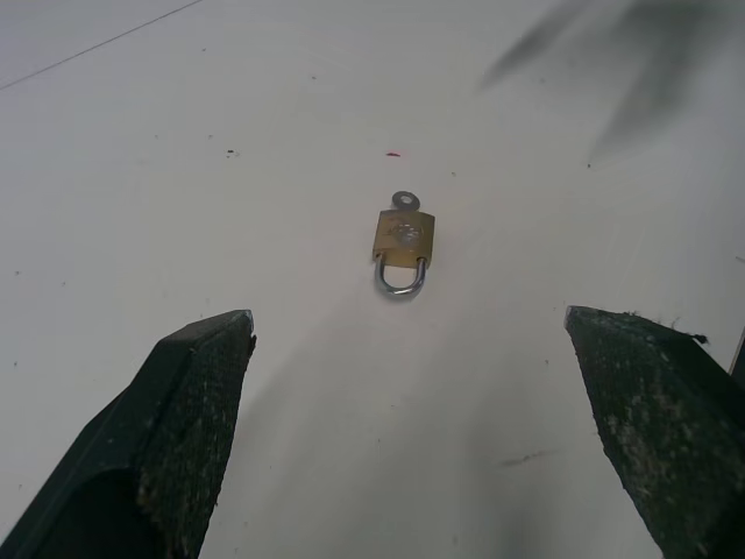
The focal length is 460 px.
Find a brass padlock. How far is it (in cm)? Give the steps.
Position in the image: (404, 233)
Opposite edges: (375, 240), (433, 247)
Apparent size = sqrt((433 - 375)^2 + (247 - 240)^2) = 58 px
Real size: about 2.2 cm
Depth = focal length * real size / apparent size = 460 * 2.2 / 58 = 17.4 cm
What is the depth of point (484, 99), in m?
0.237
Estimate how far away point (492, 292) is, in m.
0.168
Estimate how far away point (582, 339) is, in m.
0.096
